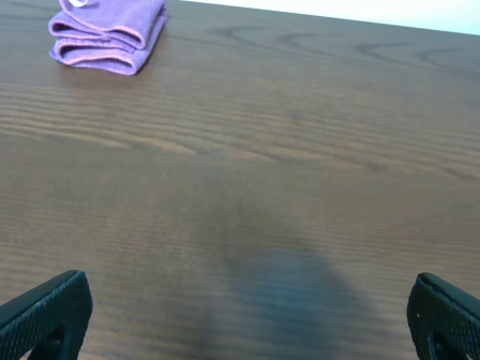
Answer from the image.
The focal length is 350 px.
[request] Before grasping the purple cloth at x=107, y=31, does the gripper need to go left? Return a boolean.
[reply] true
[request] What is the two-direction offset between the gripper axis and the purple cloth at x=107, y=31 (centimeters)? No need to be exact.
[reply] To center the purple cloth at x=107, y=31 on the tool axis, the gripper moves 15 centimeters left and 4 centimeters up.
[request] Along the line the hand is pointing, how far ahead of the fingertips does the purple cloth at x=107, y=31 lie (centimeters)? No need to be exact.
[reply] Along where the gripper points, the separation between its tips and the purple cloth at x=107, y=31 is 33 centimeters.
